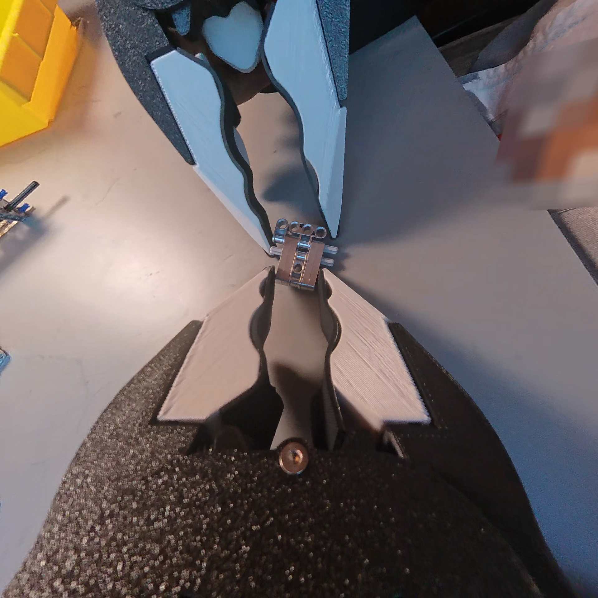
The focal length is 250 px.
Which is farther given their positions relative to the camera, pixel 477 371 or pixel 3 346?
pixel 3 346

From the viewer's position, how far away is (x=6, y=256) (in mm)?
233

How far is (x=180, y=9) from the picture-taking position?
0.319 ft

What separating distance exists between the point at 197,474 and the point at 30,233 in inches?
12.26

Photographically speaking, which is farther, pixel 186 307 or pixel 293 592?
pixel 186 307

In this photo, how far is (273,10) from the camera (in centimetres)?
9.8

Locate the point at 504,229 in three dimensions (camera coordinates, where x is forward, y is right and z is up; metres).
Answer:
(0.138, 0.113, 0.038)

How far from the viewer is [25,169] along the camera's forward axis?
268 mm

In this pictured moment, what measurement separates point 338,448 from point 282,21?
0.618 ft

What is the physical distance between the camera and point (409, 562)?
0.130 ft

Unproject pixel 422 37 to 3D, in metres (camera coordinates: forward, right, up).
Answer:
(0.191, 0.094, 0.198)

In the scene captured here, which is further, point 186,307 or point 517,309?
point 186,307

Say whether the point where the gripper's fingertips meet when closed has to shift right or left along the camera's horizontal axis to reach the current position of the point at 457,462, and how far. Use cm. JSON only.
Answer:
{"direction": "right", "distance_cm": 3.5}

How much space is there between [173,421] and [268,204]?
0.508ft

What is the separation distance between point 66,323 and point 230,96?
20.0 centimetres

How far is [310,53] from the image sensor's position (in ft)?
0.34

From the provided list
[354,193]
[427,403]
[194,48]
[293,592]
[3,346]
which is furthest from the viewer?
[3,346]

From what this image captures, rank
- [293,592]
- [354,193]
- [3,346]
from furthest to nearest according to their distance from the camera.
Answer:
[3,346] > [354,193] > [293,592]

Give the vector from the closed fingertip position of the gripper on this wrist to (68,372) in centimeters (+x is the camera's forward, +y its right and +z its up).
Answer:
(2.7, -16.5, -6.7)

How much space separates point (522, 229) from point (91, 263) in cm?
29.9

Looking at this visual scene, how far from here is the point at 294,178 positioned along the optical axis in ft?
0.60

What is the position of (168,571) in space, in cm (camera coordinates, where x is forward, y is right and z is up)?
(3.8, -2.0, -4.2)

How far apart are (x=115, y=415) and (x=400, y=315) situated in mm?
129

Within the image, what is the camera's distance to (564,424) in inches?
4.30

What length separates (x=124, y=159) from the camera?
234 millimetres

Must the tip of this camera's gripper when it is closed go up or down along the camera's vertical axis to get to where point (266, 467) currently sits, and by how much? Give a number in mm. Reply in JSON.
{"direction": "down", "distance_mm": 48}

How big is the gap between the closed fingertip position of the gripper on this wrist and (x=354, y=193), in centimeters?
6.8
